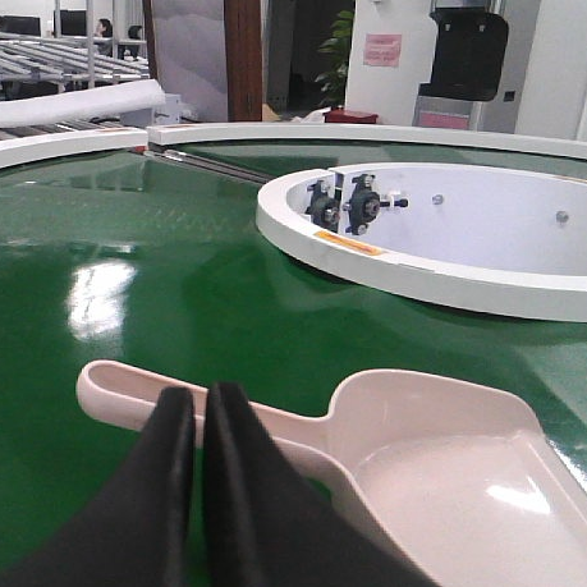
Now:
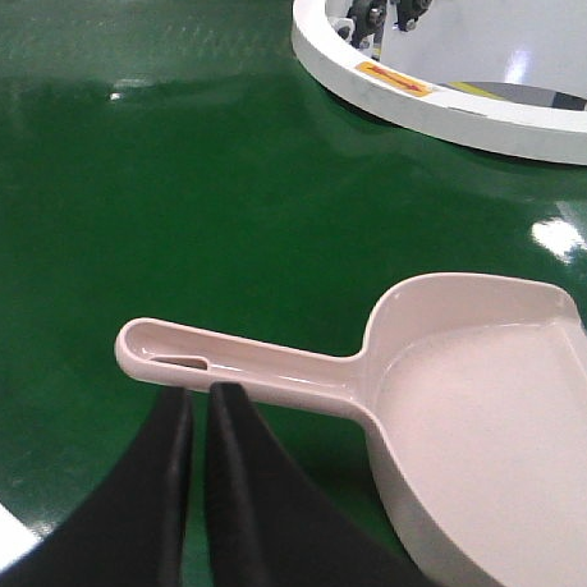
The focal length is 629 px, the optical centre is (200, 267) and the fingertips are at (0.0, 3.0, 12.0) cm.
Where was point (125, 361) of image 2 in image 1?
[86, 391]
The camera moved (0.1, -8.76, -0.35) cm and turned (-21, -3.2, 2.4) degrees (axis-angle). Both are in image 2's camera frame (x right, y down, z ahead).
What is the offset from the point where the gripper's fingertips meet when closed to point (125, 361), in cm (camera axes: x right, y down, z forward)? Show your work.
In image 1: (86, 391)
Lens distortion: small
Without the rotation = (86, 391) rotated by (21, 3.2, -2.4) degrees = (123, 162)
Disparity in y = 162 - 361 = -199 px
Pixels from centre = 162 - 267 = -105 px
Depth = (focal length * move down - pixels from centre * move ahead) / disparity = (629 * (-8.76) - (-105) * (-0.35)) / (-199) = (-5510.04 - 36.75) / (-199) = -5546.79 / (-199) = 27.9 cm
Right of the camera = (x - centre x) * depth / focal length = (125 - 200) * 27.9 / 629 = -3.3 cm
Down from the camera = (y - centre y) * depth / focal length = (361 - 267) * 27.9 / 629 = 4.2 cm
Offset = (right, down, depth) - fingertips = (-3.3, 4.2, 27.9) - (0.0, 3.0, 12.0) = (-3.3, 1.2, 15.9) cm
Between the fingers? no
